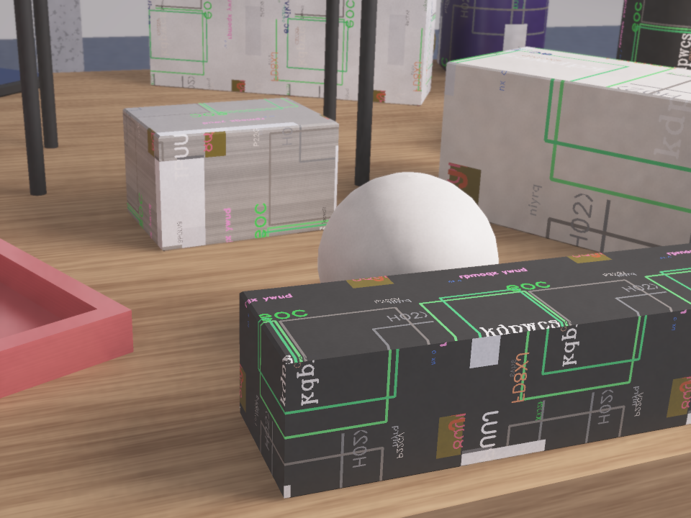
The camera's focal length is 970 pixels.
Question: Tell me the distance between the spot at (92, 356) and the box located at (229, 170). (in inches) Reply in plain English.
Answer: Close to 4.7 in.

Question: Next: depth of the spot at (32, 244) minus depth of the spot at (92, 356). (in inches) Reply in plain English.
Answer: The gap is 3.8 in.

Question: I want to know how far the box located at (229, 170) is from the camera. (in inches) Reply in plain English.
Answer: 15.3 in or so.

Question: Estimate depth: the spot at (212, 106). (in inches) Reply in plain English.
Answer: It's about 16.7 in away.

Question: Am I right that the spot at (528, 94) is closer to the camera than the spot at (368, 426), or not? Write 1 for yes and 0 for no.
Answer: 0

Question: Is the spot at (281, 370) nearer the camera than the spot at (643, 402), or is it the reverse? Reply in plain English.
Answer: The spot at (281, 370) is closest.

